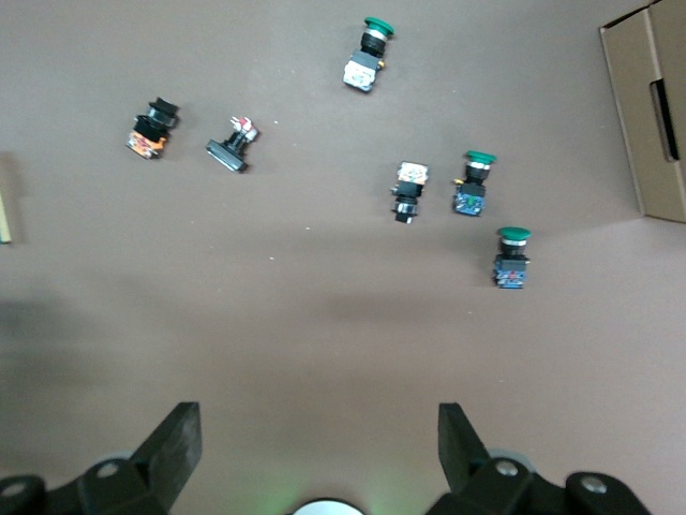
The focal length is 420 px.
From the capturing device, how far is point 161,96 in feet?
1.760

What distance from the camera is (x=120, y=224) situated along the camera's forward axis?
0.583 metres

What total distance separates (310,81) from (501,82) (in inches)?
9.28

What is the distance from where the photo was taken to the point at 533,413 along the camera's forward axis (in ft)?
1.999

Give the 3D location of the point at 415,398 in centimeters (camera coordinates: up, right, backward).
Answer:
(-20.8, 10.4, -61.7)

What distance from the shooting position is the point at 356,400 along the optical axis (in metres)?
0.624

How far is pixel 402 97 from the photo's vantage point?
517 millimetres

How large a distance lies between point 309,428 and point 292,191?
0.363 metres

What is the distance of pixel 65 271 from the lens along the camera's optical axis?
0.606 metres

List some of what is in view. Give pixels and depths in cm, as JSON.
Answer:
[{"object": "cardboard box", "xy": [649, 107], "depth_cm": 45.0}]

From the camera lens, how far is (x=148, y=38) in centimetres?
52.0

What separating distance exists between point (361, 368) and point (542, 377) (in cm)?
26.2

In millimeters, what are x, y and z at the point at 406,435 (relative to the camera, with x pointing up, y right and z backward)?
(-269, 93, -632)

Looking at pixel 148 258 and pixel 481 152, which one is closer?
pixel 481 152

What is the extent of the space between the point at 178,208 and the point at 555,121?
0.506 m

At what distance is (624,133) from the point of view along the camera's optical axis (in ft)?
1.661

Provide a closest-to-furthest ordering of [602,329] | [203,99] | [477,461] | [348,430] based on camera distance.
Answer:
[477,461]
[203,99]
[602,329]
[348,430]

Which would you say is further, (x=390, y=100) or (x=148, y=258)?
(x=148, y=258)
